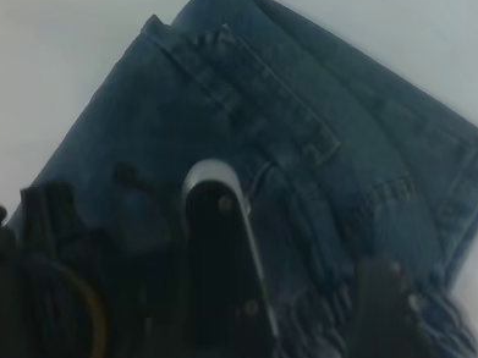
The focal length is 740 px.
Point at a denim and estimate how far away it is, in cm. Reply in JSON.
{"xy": [356, 169], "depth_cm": 42.0}
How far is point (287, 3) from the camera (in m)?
0.489
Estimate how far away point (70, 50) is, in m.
0.530
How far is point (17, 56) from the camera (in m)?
0.542
